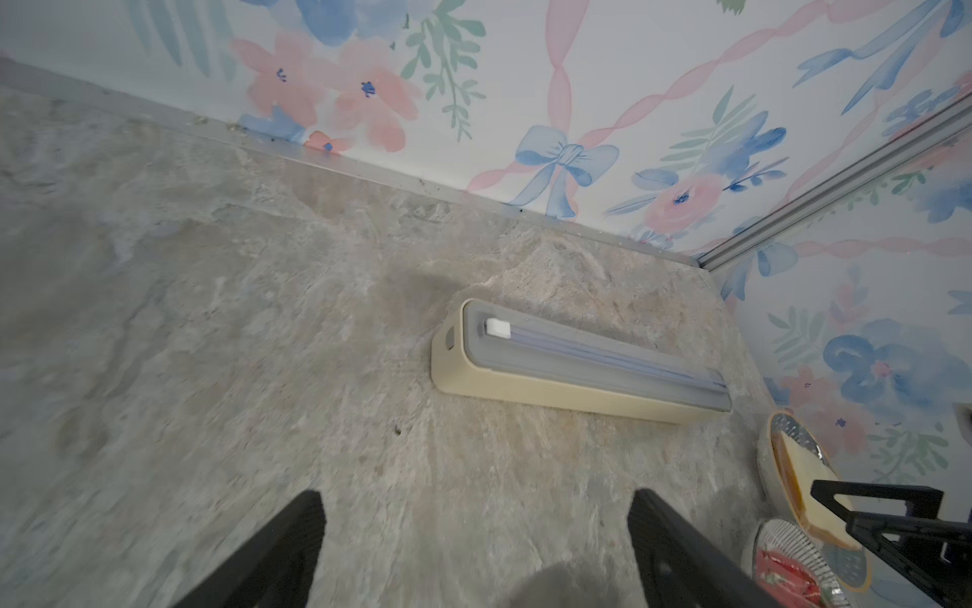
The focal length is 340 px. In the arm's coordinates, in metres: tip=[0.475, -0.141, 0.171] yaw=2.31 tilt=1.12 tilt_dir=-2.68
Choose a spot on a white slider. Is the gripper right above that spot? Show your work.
White slider: pixel (497, 328)
Spot straight below the gripper: (356, 526)
Offset right in the picture ≈ 0.063 m
Offset up in the picture ≈ 0.112 m
Picture right, in the arm's axes = (cos(yaw), sin(yaw)) = (cos(2.31), sin(2.31)) = (-0.674, 0.739)
Picture up, in the arm's axes = (-sin(yaw), cos(yaw)) = (-0.739, -0.674)
Move = offset right * picture right + offset up * picture up = 0.063 * (-0.674, 0.739) + 0.112 * (-0.739, -0.674) = (-0.125, -0.029) m
Goal = tip + move = (0.475, -0.141) + (-0.125, -0.029) = (0.350, -0.170) m
Length of the move = sqrt((-0.125)^2 + (-0.029)^2) = 0.128 m
Lined up (within 0.02 m)? 0.128 >= 0.02, so no
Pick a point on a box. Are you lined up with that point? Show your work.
Box: pixel (573, 364)
Spot straight below the gripper: (356, 526)
Offset right in the picture ≈ 0.142 m
Offset up in the picture ≈ 0.106 m
Picture right, in the arm's axes = (cos(yaw), sin(yaw)) = (cos(2.31), sin(2.31)) = (-0.674, 0.739)
Picture up, in the arm's axes = (-sin(yaw), cos(yaw)) = (-0.739, -0.674)
Move = offset right * picture right + offset up * picture up = 0.142 * (-0.674, 0.739) + 0.106 * (-0.739, -0.674) = (-0.174, 0.033) m
Goal = tip + move = (0.475, -0.141) + (-0.174, 0.033) = (0.301, -0.108) m
Length of the move = sqrt((-0.174)^2 + 0.033^2) = 0.177 m
Lined up (within 0.02 m)? 0.177 >= 0.02, so no
